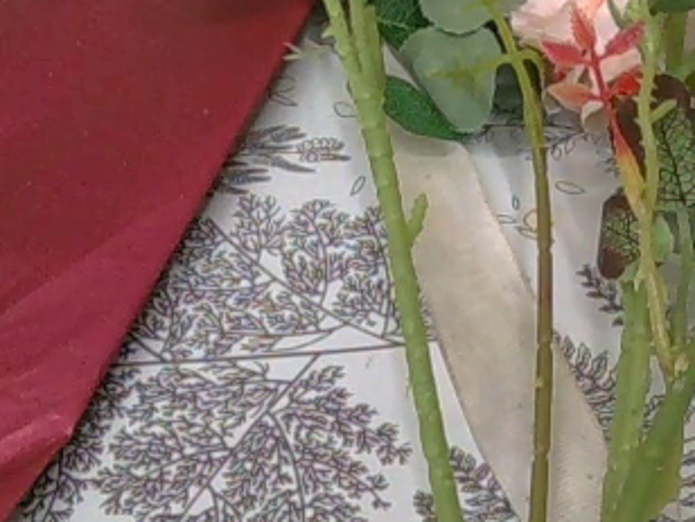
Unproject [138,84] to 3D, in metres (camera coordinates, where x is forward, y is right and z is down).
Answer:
(0.275, -0.061, -0.053)

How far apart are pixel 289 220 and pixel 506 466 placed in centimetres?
9.0

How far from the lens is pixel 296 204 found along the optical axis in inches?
9.37

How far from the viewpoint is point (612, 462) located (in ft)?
0.524

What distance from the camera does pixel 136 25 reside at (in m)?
0.297

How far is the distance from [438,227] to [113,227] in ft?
0.272

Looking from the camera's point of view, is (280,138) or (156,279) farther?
(280,138)

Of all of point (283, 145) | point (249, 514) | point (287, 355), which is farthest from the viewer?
point (283, 145)

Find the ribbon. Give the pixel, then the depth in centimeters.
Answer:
(486,322), 20.4 centimeters

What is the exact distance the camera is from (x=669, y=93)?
19.1 centimetres

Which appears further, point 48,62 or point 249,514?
point 48,62

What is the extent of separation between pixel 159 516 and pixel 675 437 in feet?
0.340

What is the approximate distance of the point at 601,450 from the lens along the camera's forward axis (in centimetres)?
17.8

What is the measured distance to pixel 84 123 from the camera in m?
0.267

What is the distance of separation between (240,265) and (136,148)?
0.054 meters

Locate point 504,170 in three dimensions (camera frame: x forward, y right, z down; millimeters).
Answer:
(235, 42, -24)

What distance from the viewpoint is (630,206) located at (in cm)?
18.1

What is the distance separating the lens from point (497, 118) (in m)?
0.249
